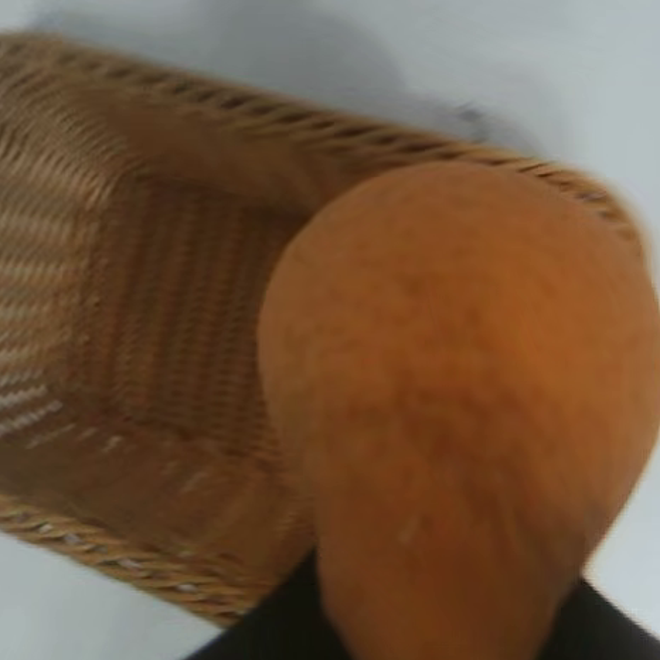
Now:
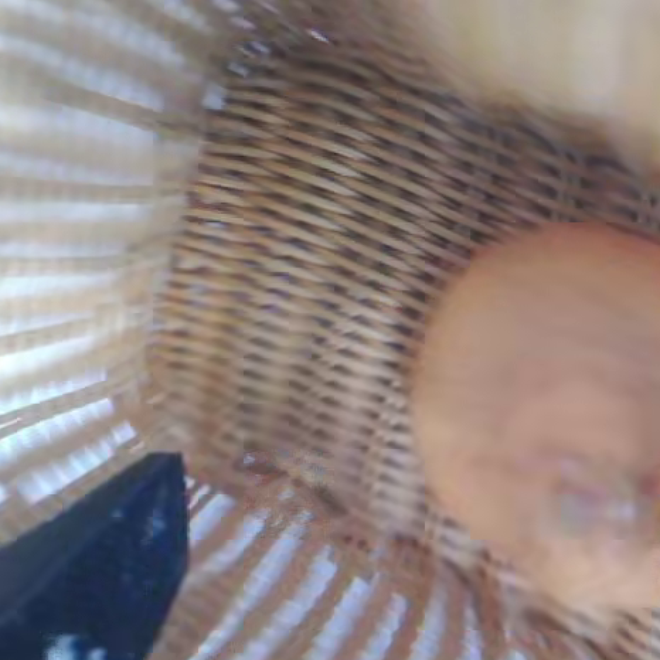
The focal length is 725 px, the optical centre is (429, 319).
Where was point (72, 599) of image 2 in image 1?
on the gripper
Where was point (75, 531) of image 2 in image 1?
on the gripper
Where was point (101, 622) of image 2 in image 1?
on the gripper
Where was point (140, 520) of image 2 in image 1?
on the gripper
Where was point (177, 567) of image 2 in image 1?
on the gripper
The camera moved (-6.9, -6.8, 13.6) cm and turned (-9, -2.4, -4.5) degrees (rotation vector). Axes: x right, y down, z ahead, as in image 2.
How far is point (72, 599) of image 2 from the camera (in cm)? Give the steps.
Match in image 1: it moves with the camera, so can't triangulate
Depth by eye ≈ 7.7 cm
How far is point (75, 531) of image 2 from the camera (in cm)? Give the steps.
Match in image 1: it moves with the camera, so can't triangulate
Depth by eye ≈ 9.0 cm
